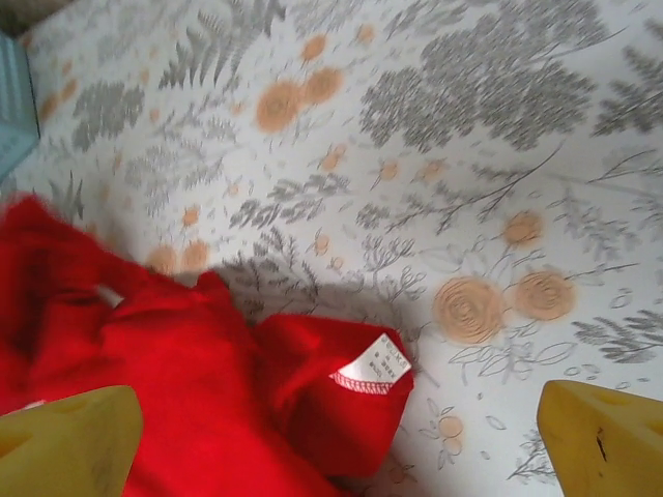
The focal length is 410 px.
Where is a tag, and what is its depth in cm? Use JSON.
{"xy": [380, 367], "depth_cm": 20.7}
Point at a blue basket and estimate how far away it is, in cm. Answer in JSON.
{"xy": [19, 128], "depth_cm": 47.5}
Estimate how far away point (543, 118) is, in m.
0.236
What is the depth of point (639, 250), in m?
0.201
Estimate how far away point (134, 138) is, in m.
0.412
